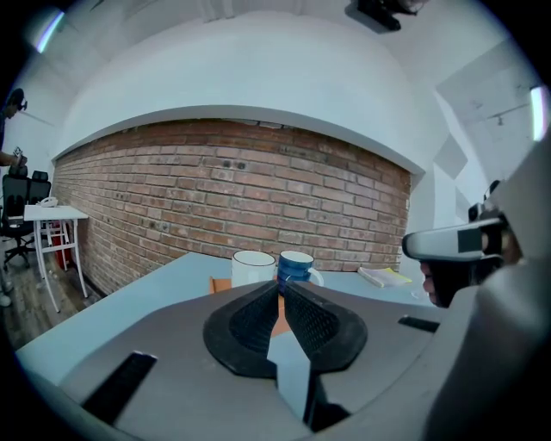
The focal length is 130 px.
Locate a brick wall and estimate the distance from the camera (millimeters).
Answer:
(241, 189), 568 millimeters

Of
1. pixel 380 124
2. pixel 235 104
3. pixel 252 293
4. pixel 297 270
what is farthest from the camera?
pixel 380 124

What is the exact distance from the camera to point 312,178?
59.0cm

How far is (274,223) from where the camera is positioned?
22.99 inches

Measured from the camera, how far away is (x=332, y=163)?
0.594 metres

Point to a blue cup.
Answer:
(296, 265)

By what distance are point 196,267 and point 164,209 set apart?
375mm

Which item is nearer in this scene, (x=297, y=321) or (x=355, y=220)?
(x=297, y=321)

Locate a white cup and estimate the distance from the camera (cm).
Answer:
(252, 267), 19.0 cm

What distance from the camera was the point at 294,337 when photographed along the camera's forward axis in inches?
8.37

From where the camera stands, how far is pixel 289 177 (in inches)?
22.91

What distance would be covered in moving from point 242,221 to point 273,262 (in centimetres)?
38.8

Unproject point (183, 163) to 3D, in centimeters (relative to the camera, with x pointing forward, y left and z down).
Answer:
(54.1, 46.8, -28.5)

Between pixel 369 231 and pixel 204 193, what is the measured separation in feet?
2.845

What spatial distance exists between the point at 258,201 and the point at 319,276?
42.4 cm

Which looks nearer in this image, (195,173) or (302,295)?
(302,295)

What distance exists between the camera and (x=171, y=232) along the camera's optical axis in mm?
549

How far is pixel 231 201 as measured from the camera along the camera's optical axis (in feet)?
1.859

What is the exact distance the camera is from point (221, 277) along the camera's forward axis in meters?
0.406

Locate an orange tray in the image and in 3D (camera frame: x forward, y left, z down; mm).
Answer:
[219,283], at (258, 128, 142)

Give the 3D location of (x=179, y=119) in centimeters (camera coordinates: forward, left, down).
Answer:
(48.5, 51.3, -53.1)
